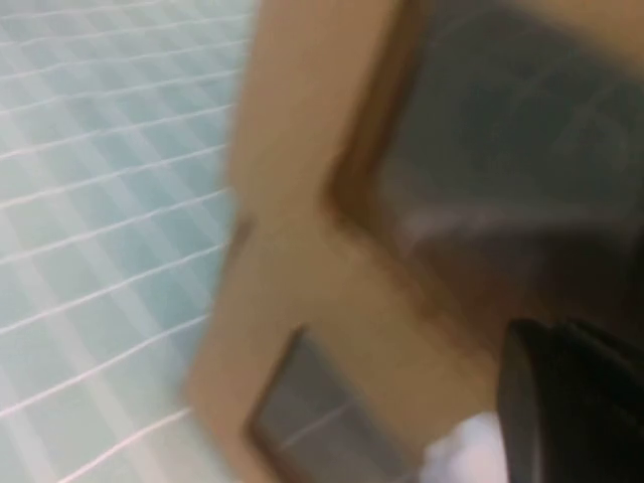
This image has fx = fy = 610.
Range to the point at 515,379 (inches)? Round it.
4

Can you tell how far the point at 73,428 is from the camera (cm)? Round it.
31

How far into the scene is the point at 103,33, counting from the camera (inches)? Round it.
23

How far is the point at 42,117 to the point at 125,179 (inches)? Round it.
4

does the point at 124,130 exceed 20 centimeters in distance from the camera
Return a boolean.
True

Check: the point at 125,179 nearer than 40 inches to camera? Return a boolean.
True

